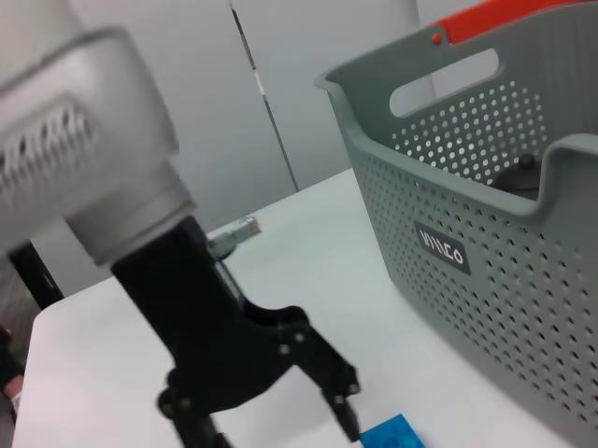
How far from the camera would you say the spot at pixel (x=405, y=189) is? Roughly is fine.
35 cm.
How far from the camera would you say the spot at pixel (x=573, y=114) is? Roughly is fine.
52 cm.
How far from the camera would you say the spot at pixel (x=543, y=413) is? Roughly is fine.
31 cm.
